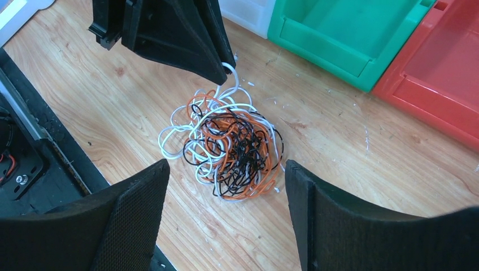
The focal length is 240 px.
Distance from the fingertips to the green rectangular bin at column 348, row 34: twenty-two centimetres.
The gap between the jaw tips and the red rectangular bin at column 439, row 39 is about twenty-six centimetres.
